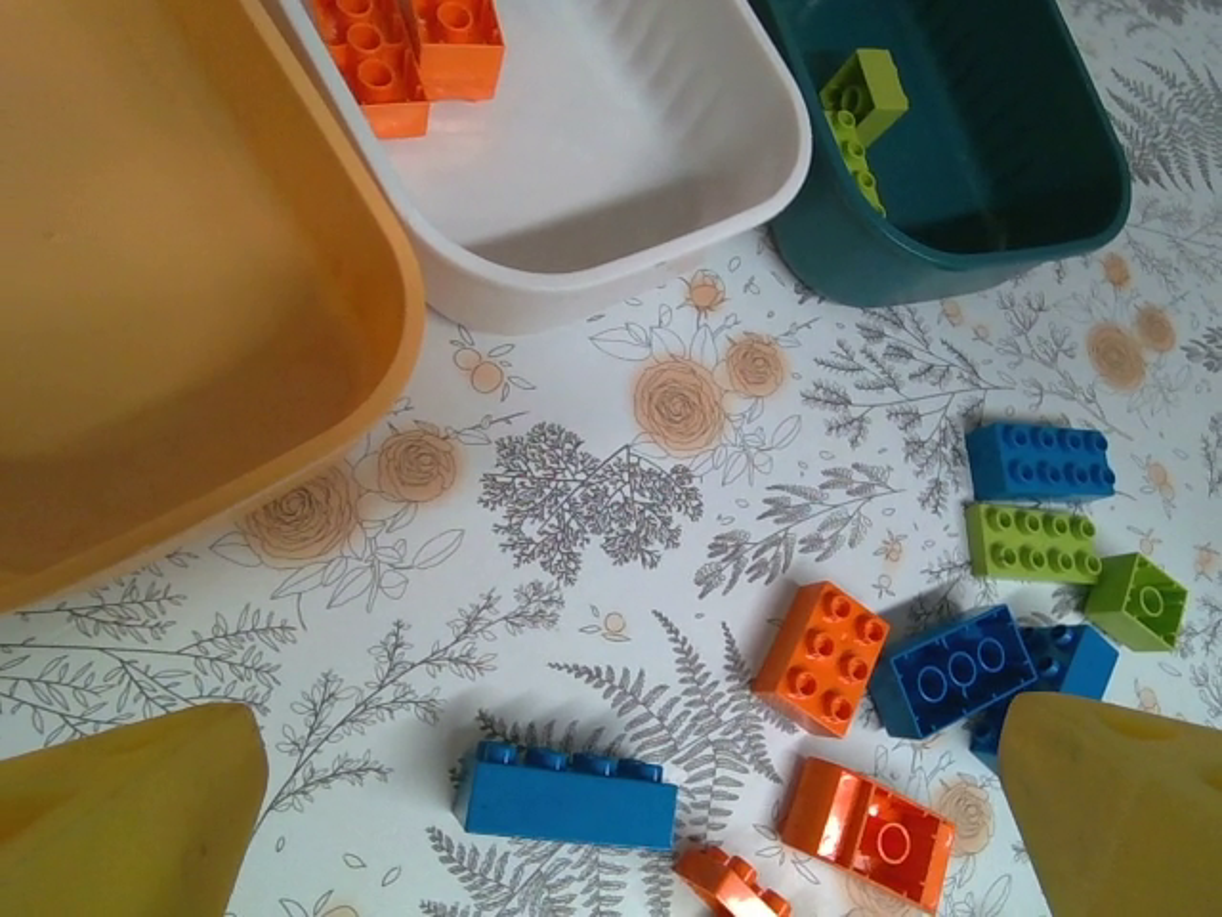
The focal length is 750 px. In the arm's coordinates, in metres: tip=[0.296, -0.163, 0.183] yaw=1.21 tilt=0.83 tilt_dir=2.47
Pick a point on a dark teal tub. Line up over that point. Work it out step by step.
Dark teal tub: pixel (993, 134)
Where the gripper would land: (467, 721)
Gap right in the image ~ 0.248 m
Gap up in the image ~ 0.282 m
Image right, in the arm's axes = (cos(yaw), sin(yaw)) = (cos(1.21), sin(1.21)) = (0.353, 0.936)
Image up, in the arm's axes = (-sin(yaw), cos(yaw)) = (-0.936, 0.353)
Move = gap right * image right + gap up * image up = 0.248 * (0.353, 0.936) + 0.282 * (-0.936, 0.353) = (-0.176, 0.332) m
Target = tip + move = (0.296, -0.163) + (-0.176, 0.332) = (0.120, 0.169) m
Distance to move = sqrt((-0.176)**2 + 0.332**2) = 0.376 m
Lined up already (within 0.02 m)? 0.376 >= 0.02, so no
